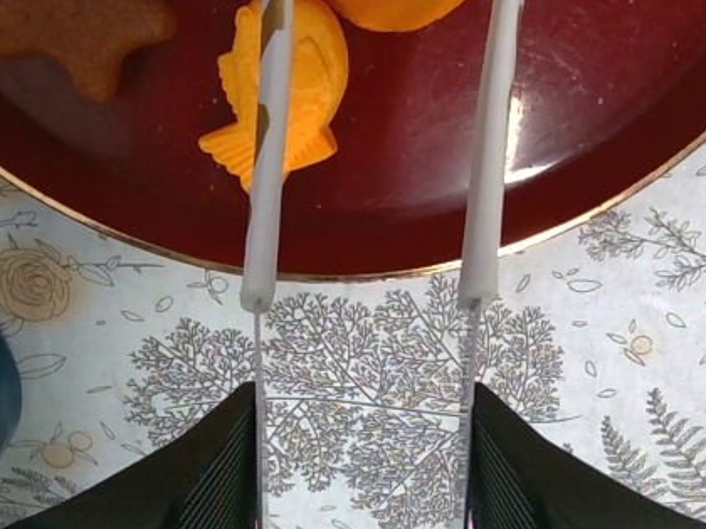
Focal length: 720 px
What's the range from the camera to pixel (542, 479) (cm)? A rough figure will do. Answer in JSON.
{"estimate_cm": 9}
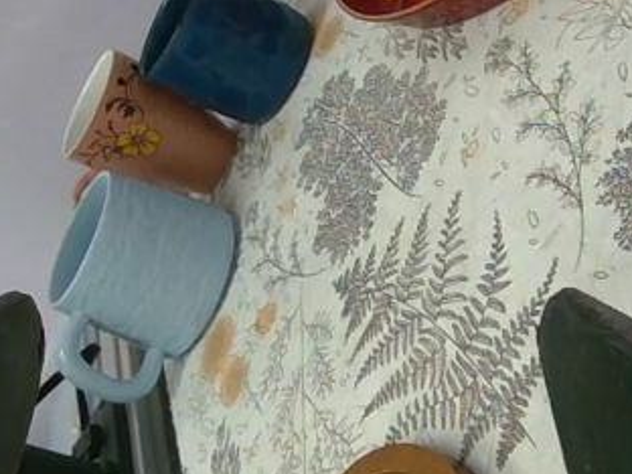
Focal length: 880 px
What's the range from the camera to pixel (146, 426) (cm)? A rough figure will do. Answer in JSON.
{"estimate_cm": 56}
